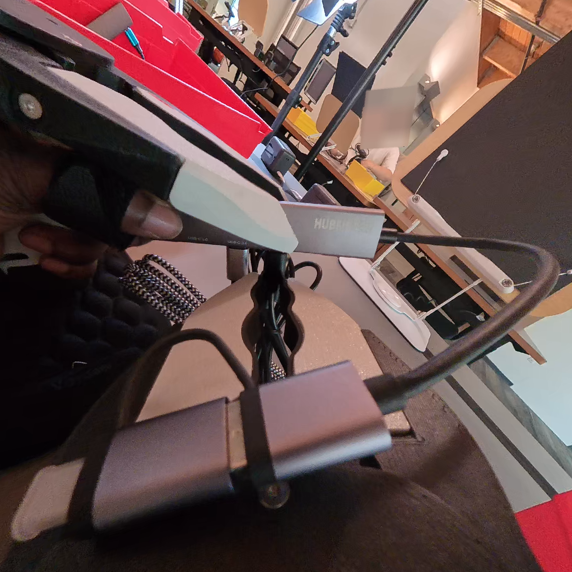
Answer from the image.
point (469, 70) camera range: 5.13 m
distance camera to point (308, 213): 0.12 m
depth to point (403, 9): 4.26 m
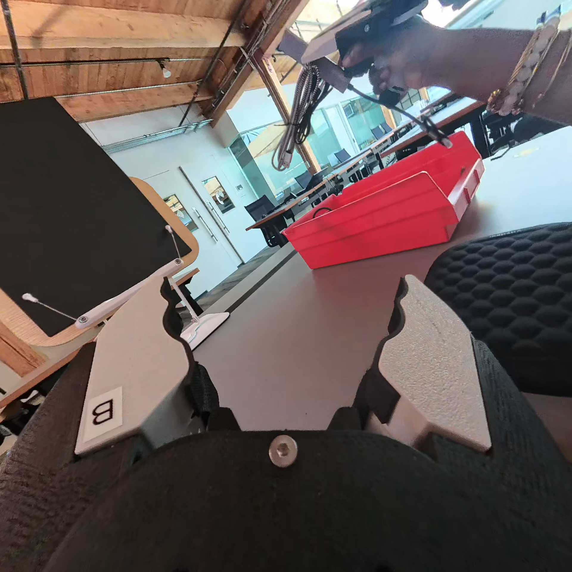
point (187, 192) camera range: 4.93 m
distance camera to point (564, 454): 0.11 m
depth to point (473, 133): 1.87 m
